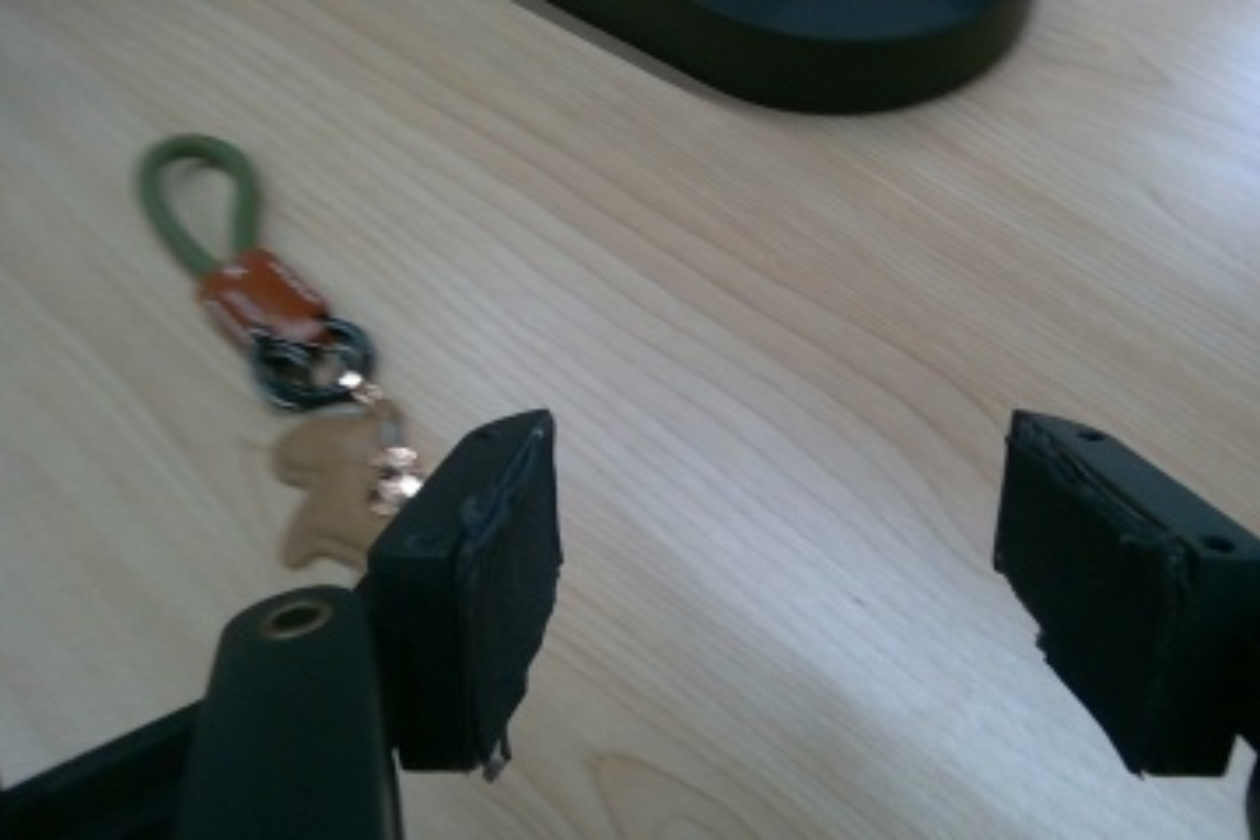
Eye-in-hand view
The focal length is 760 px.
To fit around the orange leather tag at 257,299, the fingers should spread 2.4 centimeters.
The depth of the orange leather tag at 257,299 is 21.5 centimeters.
The image puts the tan bear-shaped charm at a depth of 20.4 centimeters.
